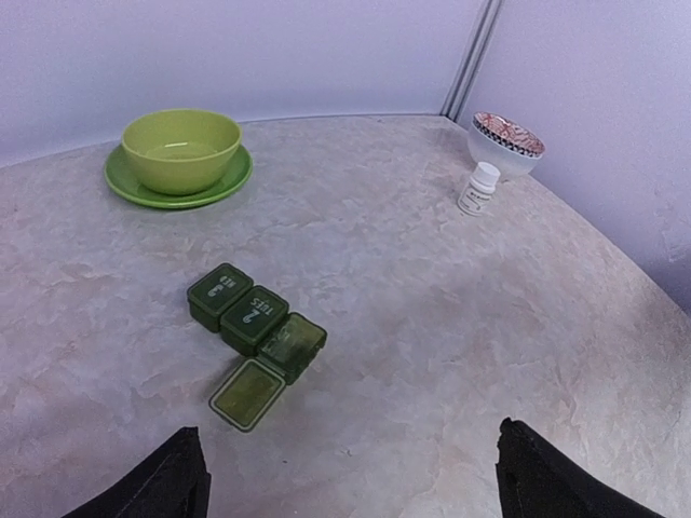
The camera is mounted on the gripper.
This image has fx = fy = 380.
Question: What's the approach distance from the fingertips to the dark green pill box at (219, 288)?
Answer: Roughly 14 centimeters.

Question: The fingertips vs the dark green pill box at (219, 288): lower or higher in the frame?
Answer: In the frame, the fingertips appear lower than the dark green pill box at (219, 288).

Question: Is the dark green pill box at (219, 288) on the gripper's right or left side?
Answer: The answer is left.

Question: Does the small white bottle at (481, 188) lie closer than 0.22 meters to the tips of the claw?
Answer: No

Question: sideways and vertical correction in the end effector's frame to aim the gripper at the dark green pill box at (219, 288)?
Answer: You'd move 8 centimeters left and 3 centimeters down.

